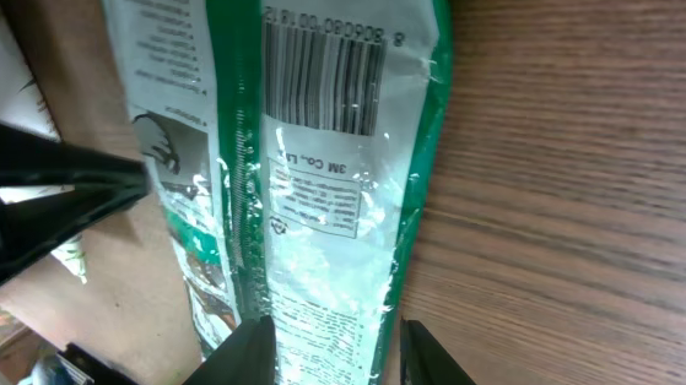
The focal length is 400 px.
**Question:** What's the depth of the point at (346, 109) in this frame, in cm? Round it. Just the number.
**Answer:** 11

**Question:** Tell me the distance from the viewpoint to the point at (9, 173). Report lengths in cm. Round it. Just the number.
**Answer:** 14

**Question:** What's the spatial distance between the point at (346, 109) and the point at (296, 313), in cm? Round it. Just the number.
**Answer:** 10

